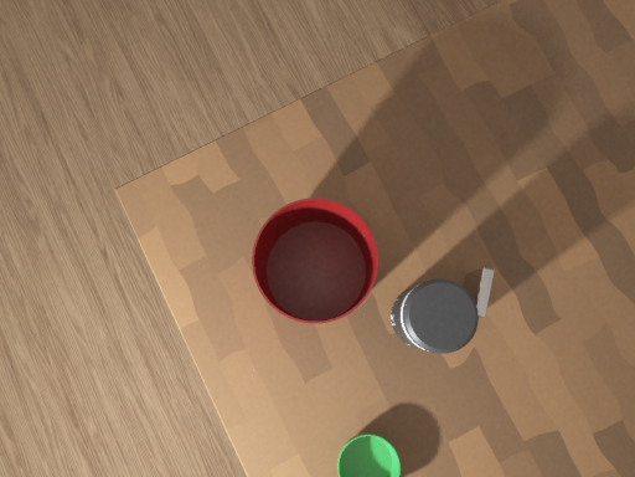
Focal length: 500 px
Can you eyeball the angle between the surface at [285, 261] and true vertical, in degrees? about 90°
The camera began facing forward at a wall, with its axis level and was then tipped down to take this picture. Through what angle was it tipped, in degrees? about 80°
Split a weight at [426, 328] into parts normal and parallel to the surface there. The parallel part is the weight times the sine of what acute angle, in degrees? about 0°
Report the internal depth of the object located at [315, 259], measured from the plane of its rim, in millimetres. about 104 mm
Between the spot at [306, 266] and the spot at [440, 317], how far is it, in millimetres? about 181 mm
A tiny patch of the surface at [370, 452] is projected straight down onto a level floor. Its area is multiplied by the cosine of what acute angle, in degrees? about 0°
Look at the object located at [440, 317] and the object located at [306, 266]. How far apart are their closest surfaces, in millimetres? about 37 mm
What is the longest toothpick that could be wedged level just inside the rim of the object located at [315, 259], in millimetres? about 123 mm
